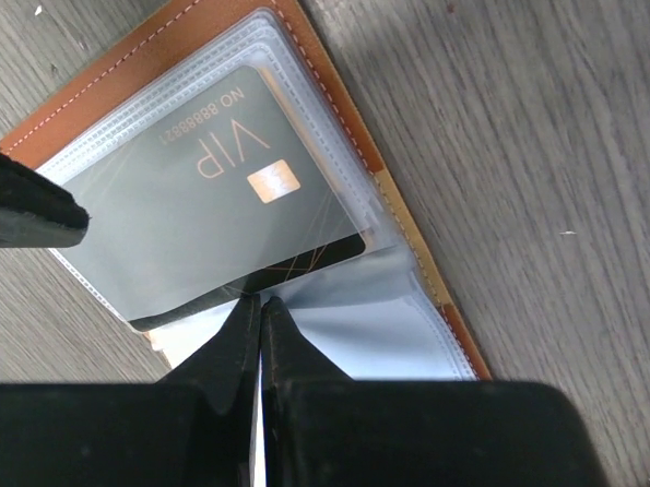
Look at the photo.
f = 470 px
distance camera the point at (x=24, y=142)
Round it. approximately 0.13 m
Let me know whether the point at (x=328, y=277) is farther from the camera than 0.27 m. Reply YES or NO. NO
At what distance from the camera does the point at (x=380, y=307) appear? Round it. approximately 0.13 m
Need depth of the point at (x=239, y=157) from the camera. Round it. approximately 0.11 m
